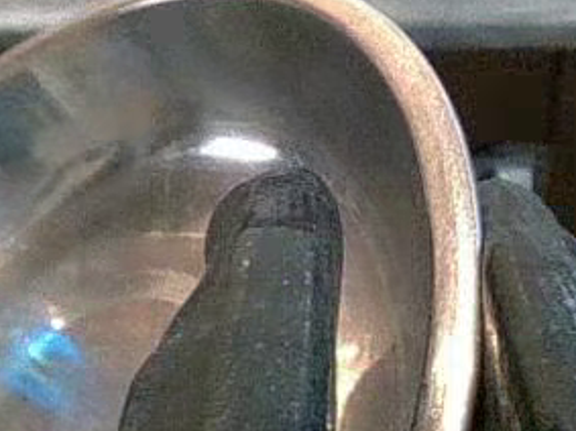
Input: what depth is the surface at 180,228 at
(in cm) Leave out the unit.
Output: 17.6
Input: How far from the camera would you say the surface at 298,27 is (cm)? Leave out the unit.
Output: 13.4
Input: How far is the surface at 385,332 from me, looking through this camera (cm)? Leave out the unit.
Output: 12.6
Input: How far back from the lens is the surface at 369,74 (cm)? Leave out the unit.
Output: 11.7
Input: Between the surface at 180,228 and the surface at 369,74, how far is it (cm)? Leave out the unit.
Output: 7.2
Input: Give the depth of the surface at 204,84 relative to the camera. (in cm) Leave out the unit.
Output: 16.9
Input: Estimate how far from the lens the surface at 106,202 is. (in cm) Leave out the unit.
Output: 18.7
